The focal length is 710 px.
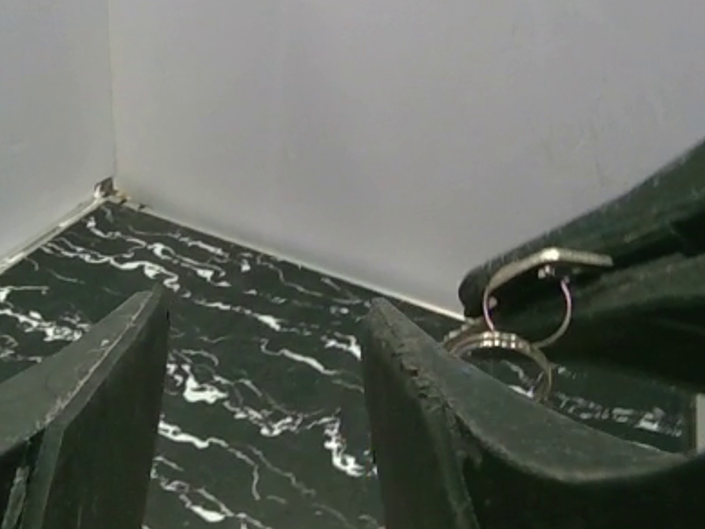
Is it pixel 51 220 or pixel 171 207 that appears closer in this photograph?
pixel 51 220

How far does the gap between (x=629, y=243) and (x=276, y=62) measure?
67.7 centimetres

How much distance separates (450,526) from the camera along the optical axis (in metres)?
0.08

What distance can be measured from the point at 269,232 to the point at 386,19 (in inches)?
12.58

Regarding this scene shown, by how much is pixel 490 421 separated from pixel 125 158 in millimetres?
929

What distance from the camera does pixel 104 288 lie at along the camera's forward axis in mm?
758

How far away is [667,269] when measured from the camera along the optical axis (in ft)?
0.48

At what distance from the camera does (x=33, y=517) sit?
6.8 centimetres

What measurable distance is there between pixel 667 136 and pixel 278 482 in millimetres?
460

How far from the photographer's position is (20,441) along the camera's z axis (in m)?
0.07

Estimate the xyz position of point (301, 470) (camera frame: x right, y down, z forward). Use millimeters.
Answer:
(-43, 171, 600)

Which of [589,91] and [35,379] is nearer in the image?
[35,379]

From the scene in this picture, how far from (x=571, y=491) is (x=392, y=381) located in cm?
6.5

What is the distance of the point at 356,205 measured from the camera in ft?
2.73

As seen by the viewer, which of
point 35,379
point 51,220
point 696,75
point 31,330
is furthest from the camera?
point 51,220

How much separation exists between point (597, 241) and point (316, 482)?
48.3 cm

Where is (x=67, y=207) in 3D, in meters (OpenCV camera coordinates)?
(-0.368, -0.073, 0.881)

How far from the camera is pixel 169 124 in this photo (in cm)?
87.9

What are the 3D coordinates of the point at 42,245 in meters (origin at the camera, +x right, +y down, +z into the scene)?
(-0.367, -0.022, 0.807)

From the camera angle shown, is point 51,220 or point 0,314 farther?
point 51,220

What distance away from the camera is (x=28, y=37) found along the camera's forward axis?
72.8cm

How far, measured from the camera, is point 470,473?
73 millimetres

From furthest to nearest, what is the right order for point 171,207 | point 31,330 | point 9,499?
point 171,207 > point 31,330 > point 9,499
